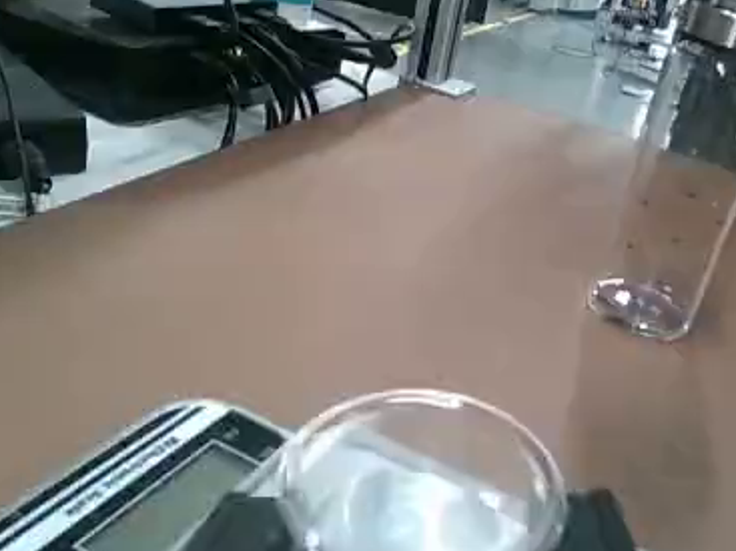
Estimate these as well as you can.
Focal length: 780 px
Question: I want to know how far the spot at (x=355, y=155) is from the spot at (x=714, y=215). Use inches. A rough figure will do.
Answer: Somewhere around 11 inches.

Question: How far off is the spot at (x=714, y=215) from whoever took this picture? Use inches. A rough figure will do.
Answer: It's 14 inches away.

Question: Tell me the distance between the spot at (x=83, y=13) and the spot at (x=109, y=55). Use inches. A rough figure will do.
Answer: I get 3 inches.

Question: How far does the spot at (x=355, y=155) lie from the point of view of this shot? Use inches. A rough figure will do.
Answer: Estimated at 22 inches.

Question: Find the depth of the spot at (x=109, y=55). Use inches. A rough figure will do.
Answer: It's 22 inches away.

Question: How far back from the lens is the spot at (x=488, y=187)? Use inches. A rough figure will do.
Answer: I'd say 22 inches.

Question: Which is further into the scene, the spot at (x=83, y=13) or the spot at (x=478, y=33)?
Answer: I'd go with the spot at (x=478, y=33).

Question: Find the depth of the spot at (x=29, y=155). Use inches. A rough figure will do.
Answer: Estimated at 18 inches.

